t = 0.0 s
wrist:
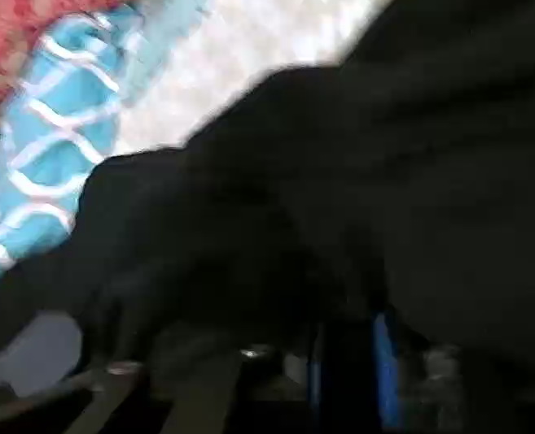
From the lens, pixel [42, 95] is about 73.9 cm away.
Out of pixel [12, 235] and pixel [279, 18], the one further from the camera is pixel [12, 235].
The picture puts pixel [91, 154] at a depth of 70.0 cm.
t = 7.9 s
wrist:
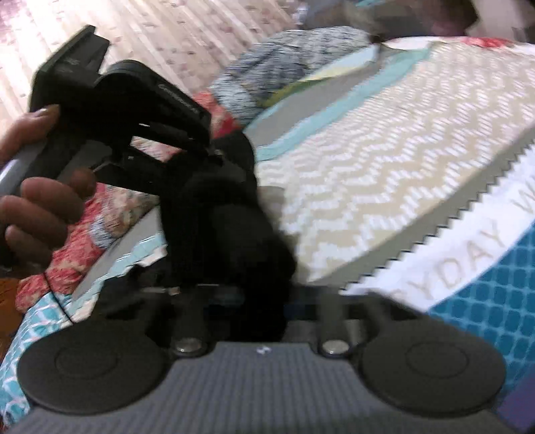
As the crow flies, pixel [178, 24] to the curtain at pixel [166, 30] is 6.9 cm.
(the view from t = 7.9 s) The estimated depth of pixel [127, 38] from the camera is 99.1 cm.
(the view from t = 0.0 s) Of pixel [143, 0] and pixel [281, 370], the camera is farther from pixel [143, 0].
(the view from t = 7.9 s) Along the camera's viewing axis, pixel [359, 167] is 24.3 cm out.
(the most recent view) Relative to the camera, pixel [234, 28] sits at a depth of 108.9 cm.
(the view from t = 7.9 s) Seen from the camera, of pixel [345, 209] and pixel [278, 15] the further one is pixel [278, 15].
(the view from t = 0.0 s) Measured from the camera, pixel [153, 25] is 60.6 cm away.
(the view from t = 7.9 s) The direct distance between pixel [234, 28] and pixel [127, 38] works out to 60.5 cm.
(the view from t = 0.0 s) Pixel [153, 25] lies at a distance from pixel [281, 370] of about 56.6 cm.
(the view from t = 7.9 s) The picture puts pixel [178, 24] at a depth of 101.5 cm.
